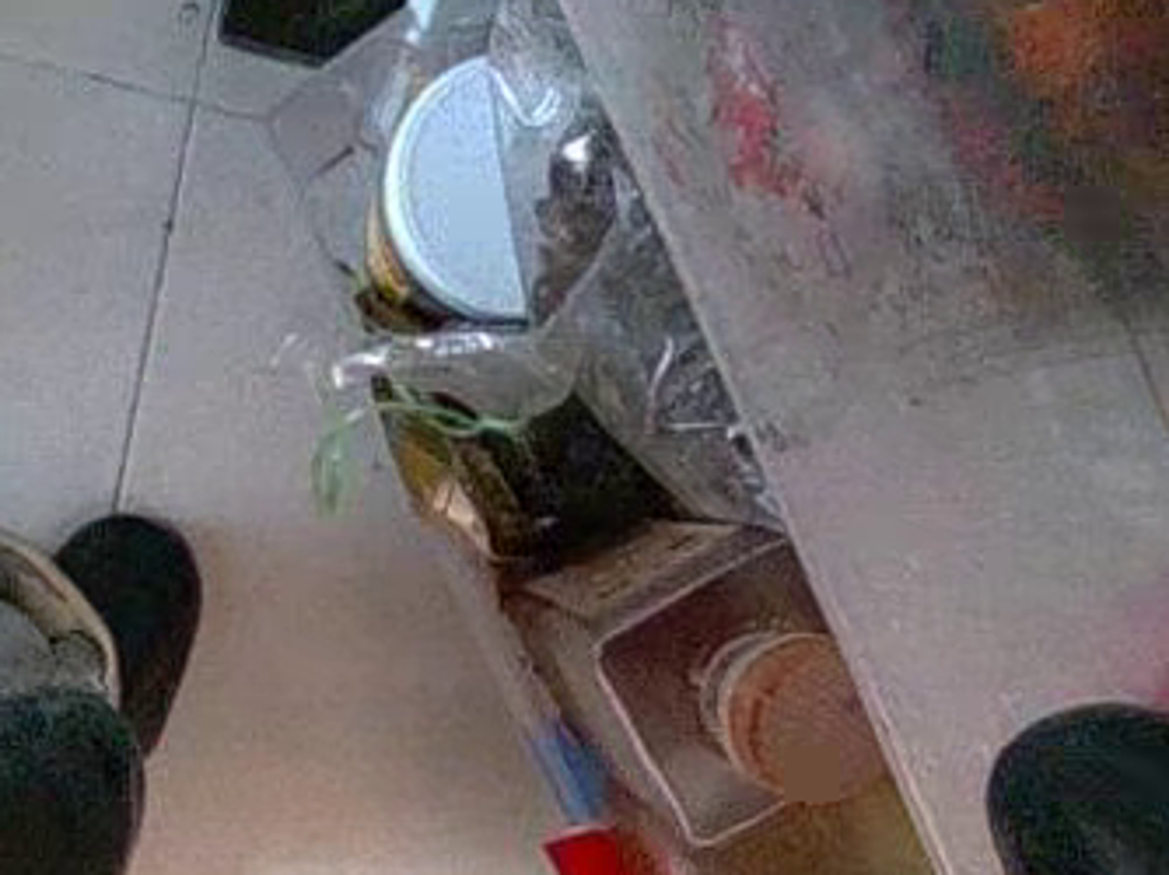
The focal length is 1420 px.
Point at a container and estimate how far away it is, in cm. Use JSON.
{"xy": [442, 246], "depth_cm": 41.0}
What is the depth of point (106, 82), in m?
0.587
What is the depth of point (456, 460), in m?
0.429
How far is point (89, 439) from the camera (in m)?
0.606
